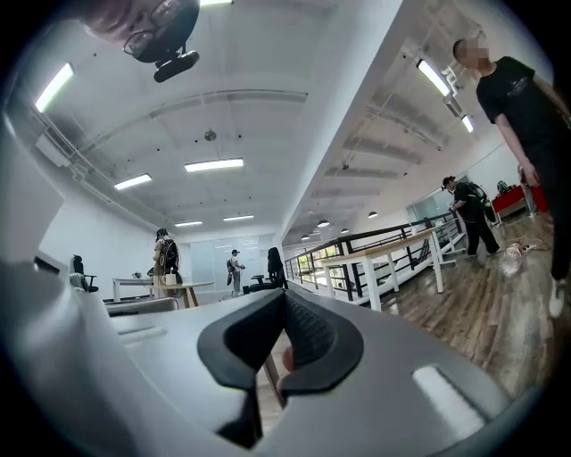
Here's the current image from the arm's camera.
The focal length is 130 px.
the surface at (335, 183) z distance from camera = 14.55 m
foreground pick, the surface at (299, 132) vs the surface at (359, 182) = the surface at (299, 132)
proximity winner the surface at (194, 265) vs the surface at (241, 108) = the surface at (241, 108)
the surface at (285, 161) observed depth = 10.75 m
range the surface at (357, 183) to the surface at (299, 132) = 11.20 m
